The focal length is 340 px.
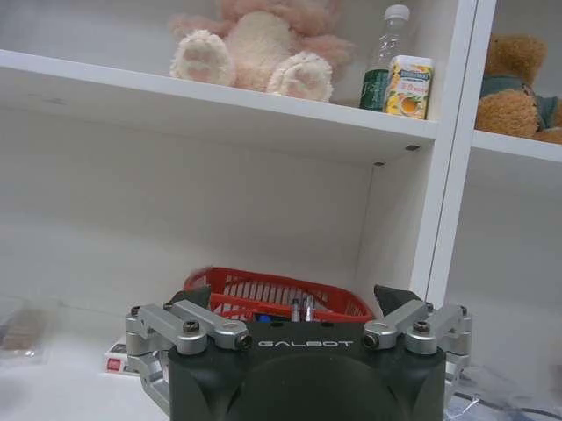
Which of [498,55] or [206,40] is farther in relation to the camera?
[498,55]

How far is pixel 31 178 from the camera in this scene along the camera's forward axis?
59.3 cm

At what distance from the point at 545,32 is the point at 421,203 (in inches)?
18.79

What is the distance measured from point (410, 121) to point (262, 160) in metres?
0.287

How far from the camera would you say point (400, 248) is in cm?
39.6

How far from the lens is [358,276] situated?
0.561m

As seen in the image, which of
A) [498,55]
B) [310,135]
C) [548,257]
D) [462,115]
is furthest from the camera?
[548,257]

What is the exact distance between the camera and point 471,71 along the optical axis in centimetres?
35.0

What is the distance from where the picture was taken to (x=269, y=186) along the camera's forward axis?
1.931ft

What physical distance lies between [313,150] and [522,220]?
38.8cm

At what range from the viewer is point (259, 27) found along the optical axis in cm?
45.8

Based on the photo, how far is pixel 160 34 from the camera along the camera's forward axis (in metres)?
0.589

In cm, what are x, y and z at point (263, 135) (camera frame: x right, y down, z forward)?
(-1.7, -10.8, 47.5)

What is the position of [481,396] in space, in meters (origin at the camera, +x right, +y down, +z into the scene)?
(0.238, 0.214, 0.396)

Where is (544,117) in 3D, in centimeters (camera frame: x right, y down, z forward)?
(38.6, -13.9, 49.0)

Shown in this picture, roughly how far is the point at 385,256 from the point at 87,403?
0.375 meters

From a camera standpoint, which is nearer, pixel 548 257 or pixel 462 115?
pixel 462 115

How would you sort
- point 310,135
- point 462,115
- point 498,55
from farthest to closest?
point 498,55, point 310,135, point 462,115

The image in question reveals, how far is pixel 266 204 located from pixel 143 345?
0.439m

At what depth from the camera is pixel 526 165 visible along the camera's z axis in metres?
0.385

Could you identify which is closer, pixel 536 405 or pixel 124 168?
pixel 536 405

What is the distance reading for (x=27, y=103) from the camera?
53.2 cm

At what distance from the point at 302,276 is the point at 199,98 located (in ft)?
1.151
